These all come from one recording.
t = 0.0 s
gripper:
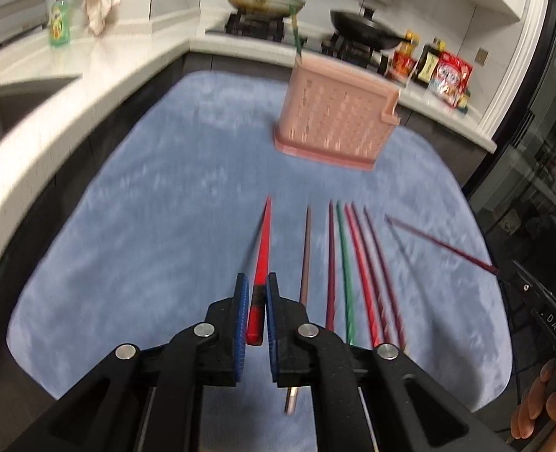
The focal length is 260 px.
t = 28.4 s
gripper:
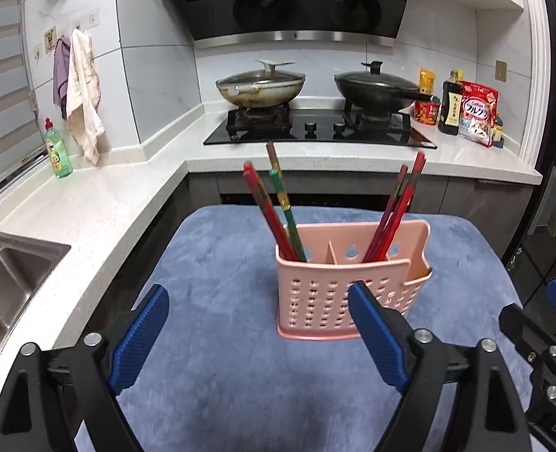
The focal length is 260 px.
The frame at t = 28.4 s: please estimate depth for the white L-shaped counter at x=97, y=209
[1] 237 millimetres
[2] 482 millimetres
[2] 482 millimetres
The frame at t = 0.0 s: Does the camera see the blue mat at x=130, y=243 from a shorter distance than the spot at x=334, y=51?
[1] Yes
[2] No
[1] Yes
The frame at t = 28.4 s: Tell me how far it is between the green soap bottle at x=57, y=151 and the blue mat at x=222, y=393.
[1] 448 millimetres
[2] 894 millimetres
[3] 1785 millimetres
[2] 894 millimetres
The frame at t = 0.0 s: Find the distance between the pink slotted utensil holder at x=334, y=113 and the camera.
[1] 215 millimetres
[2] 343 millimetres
[2] 343 millimetres
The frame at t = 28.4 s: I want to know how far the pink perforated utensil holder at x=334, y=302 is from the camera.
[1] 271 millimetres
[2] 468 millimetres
[1] 271 millimetres
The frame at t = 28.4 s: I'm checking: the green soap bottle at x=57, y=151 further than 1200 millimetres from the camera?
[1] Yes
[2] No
[2] No
